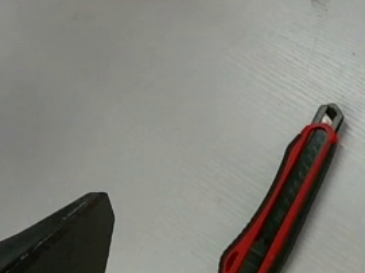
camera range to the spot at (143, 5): 0.489 metres.
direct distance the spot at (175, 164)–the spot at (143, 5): 0.157 metres.
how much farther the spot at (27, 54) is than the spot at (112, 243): 0.100 metres.
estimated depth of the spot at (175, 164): 0.429 metres.
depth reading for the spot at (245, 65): 0.426 metres.
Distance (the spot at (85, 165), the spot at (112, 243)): 0.074 metres.
